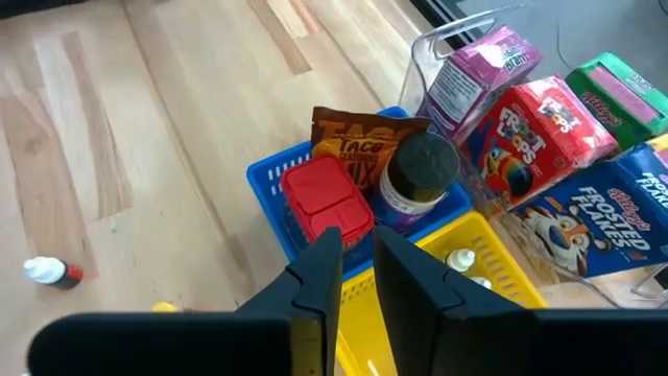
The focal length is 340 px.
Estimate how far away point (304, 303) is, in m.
0.06
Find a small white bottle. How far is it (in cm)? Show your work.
Pixel: (460, 260)
Opposite edges: (450, 253), (472, 264)
Apparent size = sqrt((472 - 450)**2 + (264 - 253)**2) = 25 px
Physical size ~ 1.9 cm
Distance = focal length * physical size / apparent size = 340 * 1.9 / 25 = 25.8 cm
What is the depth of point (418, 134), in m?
0.23
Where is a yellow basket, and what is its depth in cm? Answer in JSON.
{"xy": [362, 345], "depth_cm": 27.2}
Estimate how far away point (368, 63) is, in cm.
41.0
